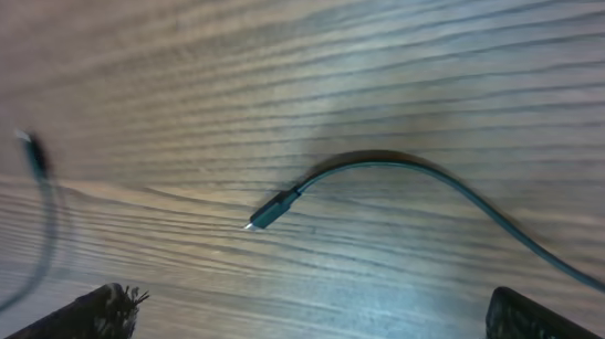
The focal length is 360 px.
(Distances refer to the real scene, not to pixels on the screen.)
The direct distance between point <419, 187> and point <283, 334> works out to 5 inches.
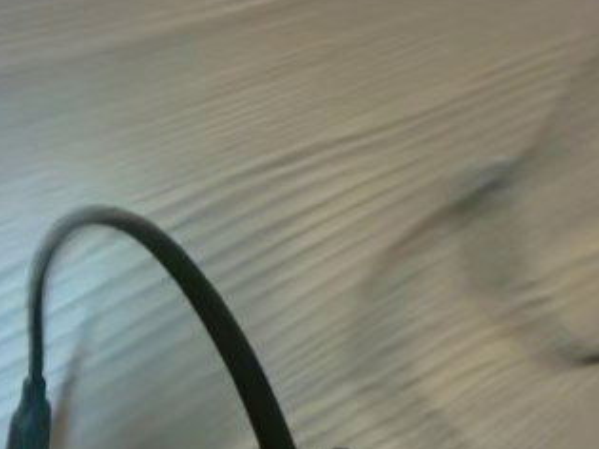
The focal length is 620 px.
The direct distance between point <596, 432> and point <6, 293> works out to 12 inches.
